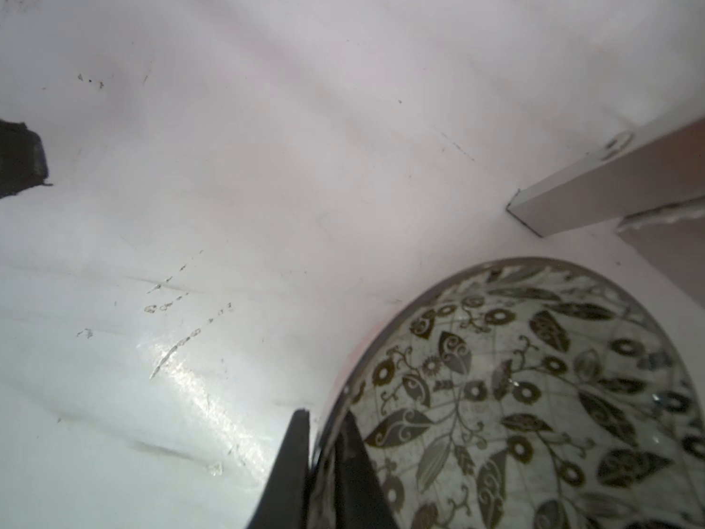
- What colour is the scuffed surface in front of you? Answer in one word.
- White
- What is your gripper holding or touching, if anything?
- The dark gripper tips are at the rim of a round dish with a leaf pattern.
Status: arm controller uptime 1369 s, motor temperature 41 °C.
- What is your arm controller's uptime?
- The arm controller's uptime is 1369 s.
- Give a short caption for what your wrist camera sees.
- Patterned round dish on scuffed white surface
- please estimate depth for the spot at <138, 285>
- roughly 0.146 m
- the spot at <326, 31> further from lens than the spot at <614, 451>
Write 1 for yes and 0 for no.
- 1
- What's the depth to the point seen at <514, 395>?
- roughly 0.132 m
